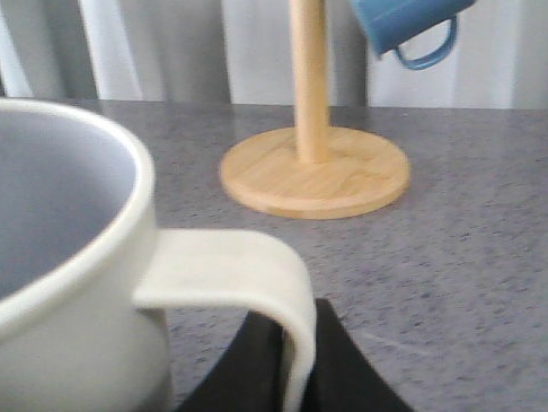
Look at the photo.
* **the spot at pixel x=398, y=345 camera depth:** 0.24m
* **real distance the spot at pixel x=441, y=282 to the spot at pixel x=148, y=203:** 0.23m
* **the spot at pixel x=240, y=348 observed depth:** 0.09m
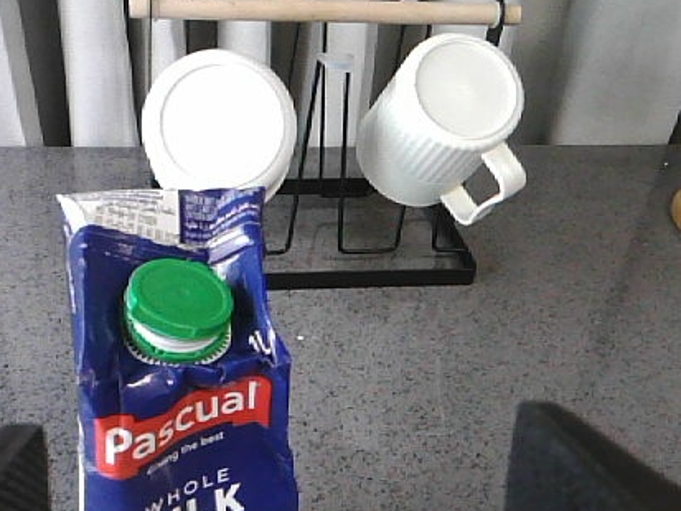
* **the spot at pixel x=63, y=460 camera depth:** 0.41m
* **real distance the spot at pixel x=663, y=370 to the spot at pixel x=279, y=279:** 0.25m
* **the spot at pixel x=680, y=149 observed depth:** 0.78m
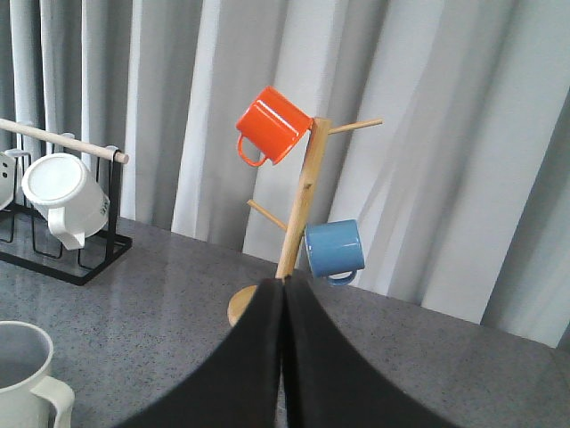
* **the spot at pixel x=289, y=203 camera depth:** 0.72m
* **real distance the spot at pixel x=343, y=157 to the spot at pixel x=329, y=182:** 0.05m
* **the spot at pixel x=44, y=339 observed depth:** 0.38m
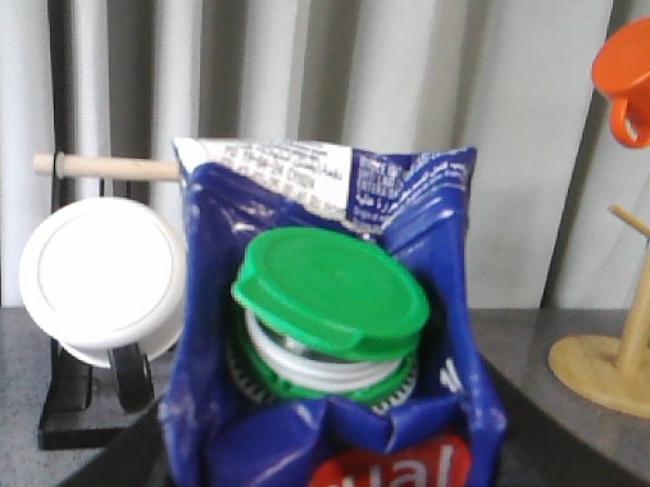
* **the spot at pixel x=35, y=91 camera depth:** 0.51m
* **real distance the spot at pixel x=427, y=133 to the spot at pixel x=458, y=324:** 0.54m
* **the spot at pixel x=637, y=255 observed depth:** 0.70m
